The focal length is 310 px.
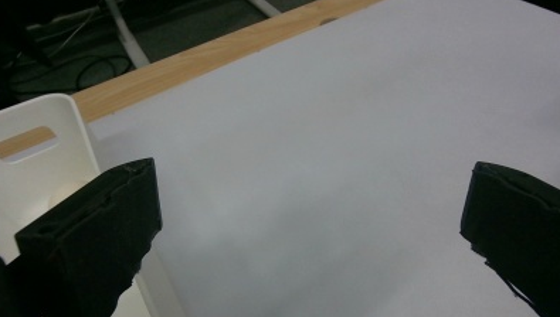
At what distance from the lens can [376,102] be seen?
0.345 m

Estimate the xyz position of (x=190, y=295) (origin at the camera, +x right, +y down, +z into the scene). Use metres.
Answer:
(-0.065, 0.100, 0.224)

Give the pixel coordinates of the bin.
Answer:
(30,153)

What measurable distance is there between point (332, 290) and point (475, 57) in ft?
1.165

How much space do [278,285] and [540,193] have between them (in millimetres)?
191

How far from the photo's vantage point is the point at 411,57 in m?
0.394

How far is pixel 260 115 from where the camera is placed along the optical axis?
13.25 inches

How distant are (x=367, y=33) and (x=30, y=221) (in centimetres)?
44.4

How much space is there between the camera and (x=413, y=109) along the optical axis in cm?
33.7

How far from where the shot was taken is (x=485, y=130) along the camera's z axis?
31.5 centimetres

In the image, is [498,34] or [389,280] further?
[498,34]

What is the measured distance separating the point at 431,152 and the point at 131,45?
1.497 meters

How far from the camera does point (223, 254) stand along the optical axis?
24.3 centimetres

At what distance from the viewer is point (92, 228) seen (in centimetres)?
6.1

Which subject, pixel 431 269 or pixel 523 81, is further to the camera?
pixel 523 81

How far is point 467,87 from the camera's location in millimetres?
358

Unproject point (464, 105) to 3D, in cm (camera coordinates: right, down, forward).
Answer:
(20.5, -5.9, 33.9)

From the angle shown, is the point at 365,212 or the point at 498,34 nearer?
the point at 365,212
